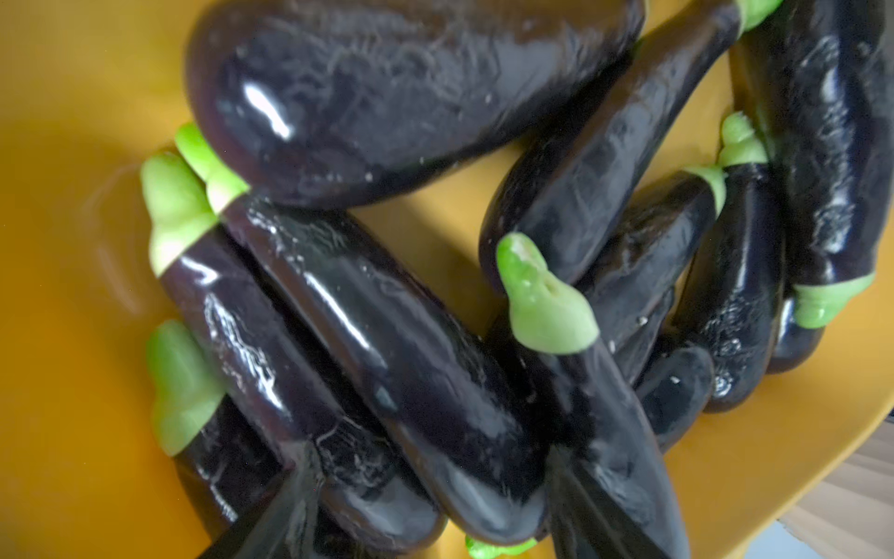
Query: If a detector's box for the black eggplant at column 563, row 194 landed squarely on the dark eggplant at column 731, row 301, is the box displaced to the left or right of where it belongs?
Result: right
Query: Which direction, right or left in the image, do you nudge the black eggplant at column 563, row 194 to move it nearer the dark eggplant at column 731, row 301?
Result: right
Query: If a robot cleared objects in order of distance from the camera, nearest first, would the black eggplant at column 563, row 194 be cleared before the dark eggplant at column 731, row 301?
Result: yes
